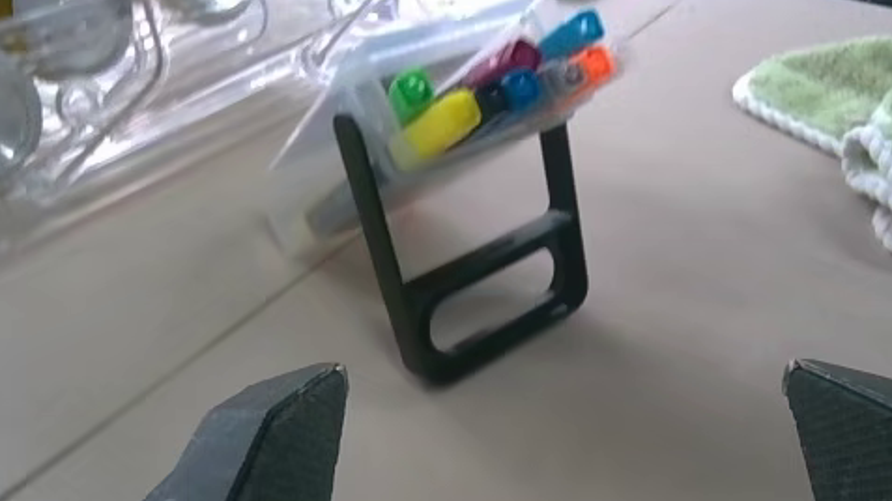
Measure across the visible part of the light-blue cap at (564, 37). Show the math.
Physical span: about 1.9 cm
Edges: (538, 51), (600, 20)
Apparent span = sqrt((600 - 538)^2 + (51 - 20)^2) = 69 px
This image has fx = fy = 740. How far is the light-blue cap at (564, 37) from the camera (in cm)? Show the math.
Distance from the camera = focal length * physical span / apparent span = 740 * 1.9 / 69 = 20.4 cm
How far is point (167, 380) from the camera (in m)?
0.26
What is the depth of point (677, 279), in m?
0.30
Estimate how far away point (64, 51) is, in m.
0.30
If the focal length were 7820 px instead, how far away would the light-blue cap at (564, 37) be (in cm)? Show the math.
Distance from the camera = focal length * physical span / apparent span = 7820 * 1.9 / 69 = 215.3 cm
